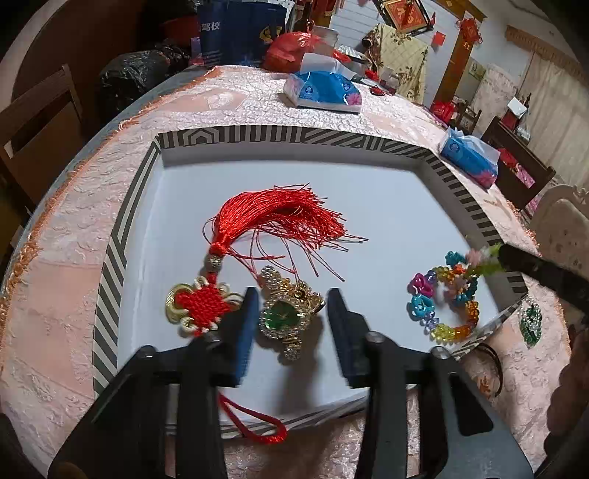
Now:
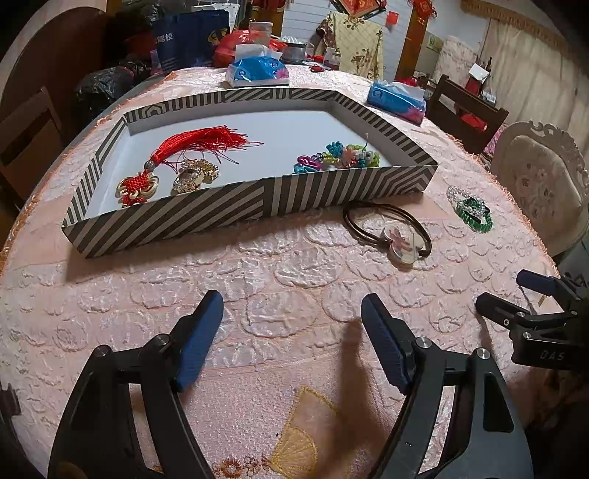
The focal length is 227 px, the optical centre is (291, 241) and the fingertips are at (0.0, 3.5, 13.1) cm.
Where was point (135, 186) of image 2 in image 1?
[206, 316]
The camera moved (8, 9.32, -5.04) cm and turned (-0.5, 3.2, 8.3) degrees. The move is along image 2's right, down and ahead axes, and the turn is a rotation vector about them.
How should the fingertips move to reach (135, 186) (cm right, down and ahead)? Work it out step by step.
In image 1: (206, 316)
Lens distortion: too large to triangulate
Depth ≈ 16.1 cm
Right of the camera ≈ -13.7 cm
Down from the camera ≈ -4.8 cm
From the fingertips = (right, down, depth) − fingertips = (-13.7, -4.8, 16.1) − (0.0, 3.5, 13.1) = (-13.7, -8.3, 3.0) cm
Would the fingertips close on that exact spot? no
